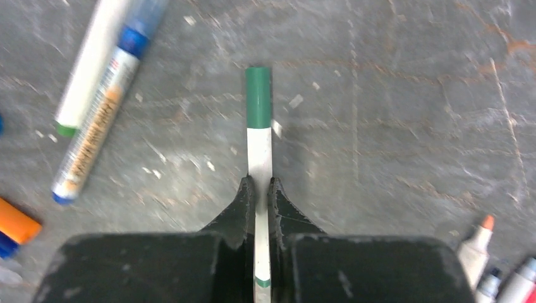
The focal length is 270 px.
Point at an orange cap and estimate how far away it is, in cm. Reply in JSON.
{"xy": [19, 227], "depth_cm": 15.5}
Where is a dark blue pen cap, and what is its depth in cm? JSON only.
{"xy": [144, 17], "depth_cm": 13.2}
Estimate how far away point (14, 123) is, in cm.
15.0
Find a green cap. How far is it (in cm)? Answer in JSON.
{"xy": [257, 74], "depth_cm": 13.4}
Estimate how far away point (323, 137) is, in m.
0.15
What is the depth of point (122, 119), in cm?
14.8
